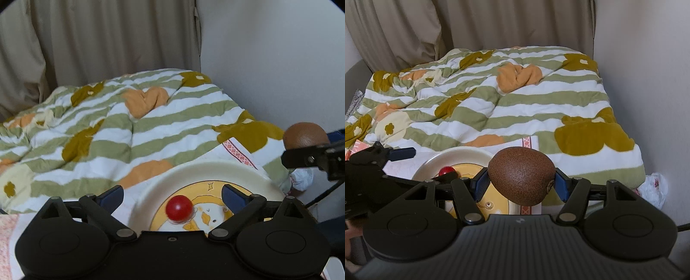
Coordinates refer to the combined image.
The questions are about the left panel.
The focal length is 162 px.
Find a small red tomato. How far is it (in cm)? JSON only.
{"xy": [178, 208], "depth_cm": 17.5}
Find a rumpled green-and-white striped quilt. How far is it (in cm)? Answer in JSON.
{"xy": [129, 128], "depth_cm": 58.3}
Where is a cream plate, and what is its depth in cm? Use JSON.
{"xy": [194, 170], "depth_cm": 21.0}
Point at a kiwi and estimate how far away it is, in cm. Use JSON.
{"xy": [305, 135], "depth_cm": 11.4}
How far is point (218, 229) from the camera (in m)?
0.064
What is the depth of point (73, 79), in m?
0.939
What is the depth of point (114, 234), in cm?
6.0
